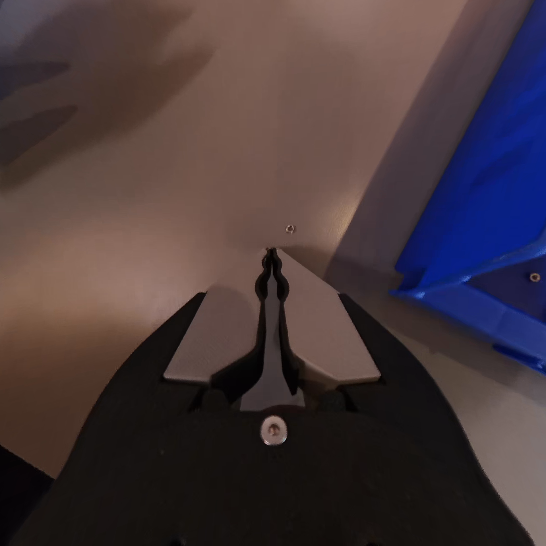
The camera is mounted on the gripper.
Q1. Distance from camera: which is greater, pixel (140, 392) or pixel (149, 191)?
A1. pixel (149, 191)

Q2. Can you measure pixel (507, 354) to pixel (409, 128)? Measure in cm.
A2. 14.3

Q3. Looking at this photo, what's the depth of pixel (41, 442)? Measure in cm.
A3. 16.1

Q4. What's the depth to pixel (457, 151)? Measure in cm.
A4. 14.6

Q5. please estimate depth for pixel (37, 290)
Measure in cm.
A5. 16.4

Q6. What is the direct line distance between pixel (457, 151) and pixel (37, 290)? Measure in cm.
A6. 30.0

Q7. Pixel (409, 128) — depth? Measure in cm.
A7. 15.1

